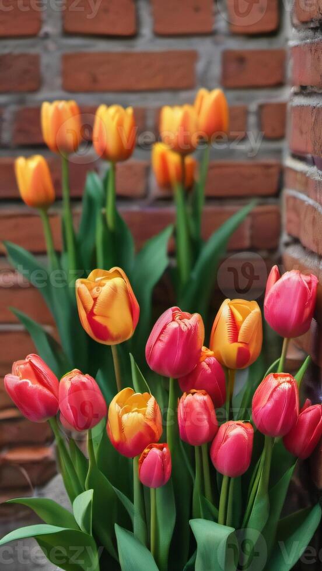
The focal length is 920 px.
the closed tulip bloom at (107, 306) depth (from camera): 0.8m
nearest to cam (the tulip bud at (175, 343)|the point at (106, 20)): the tulip bud at (175, 343)
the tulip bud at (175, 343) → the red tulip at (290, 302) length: 0.1m
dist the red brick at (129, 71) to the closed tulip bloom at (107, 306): 0.6m
